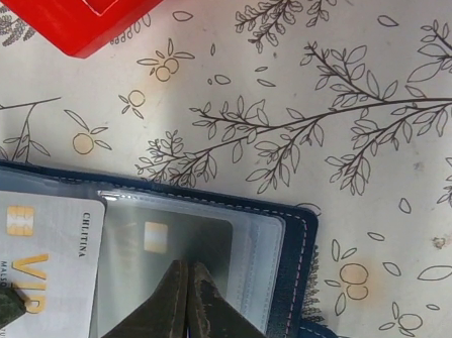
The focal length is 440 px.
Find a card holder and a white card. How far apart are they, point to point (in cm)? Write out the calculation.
Card holder: pixel (257, 233), depth ≈ 14.7 cm
White card: pixel (15, 239), depth ≈ 14.9 cm
Offset in the image plane ≈ 8.2 cm
Depth offset = 14.9 - 14.7 = 0.2 cm
Distance = sqrt(offset in the image plane^2 + depth offset^2) = sqrt(8.2^2 + 0.2^2) = 8.2 cm
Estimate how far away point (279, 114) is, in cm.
13.9
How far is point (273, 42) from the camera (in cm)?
13.4
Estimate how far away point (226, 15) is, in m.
0.135
